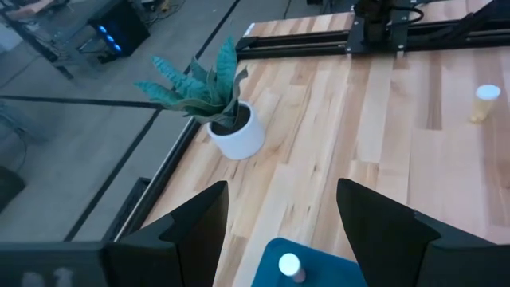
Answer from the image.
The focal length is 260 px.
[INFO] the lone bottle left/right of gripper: Right
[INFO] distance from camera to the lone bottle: 15.4 in
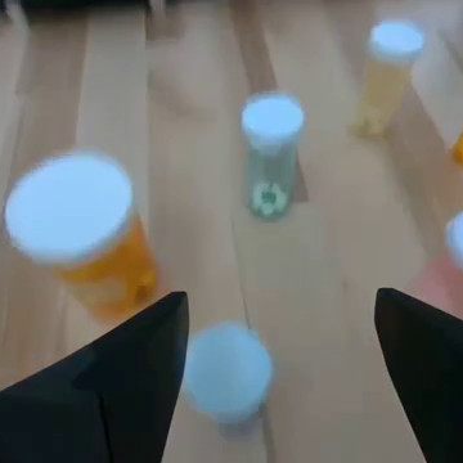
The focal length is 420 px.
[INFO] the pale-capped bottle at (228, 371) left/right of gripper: Left
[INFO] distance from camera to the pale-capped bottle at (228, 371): 4.8 in
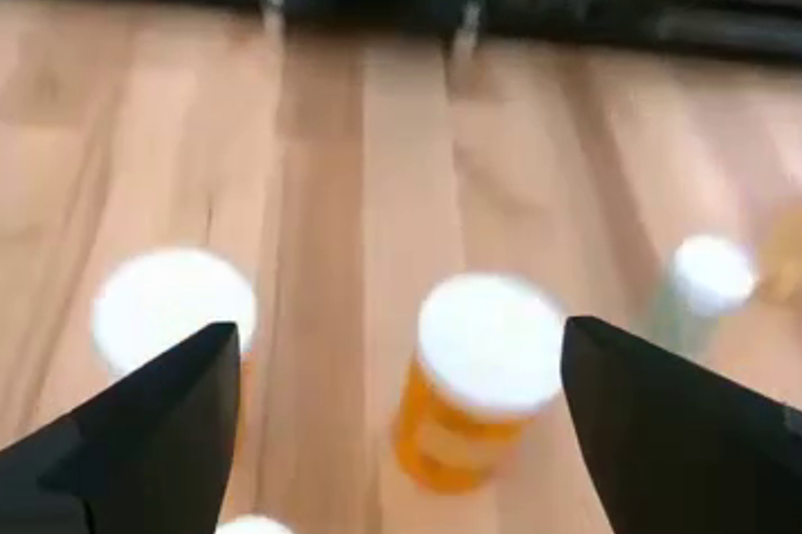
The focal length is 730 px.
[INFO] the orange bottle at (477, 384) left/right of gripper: Right
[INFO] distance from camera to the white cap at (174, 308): 7.8 in
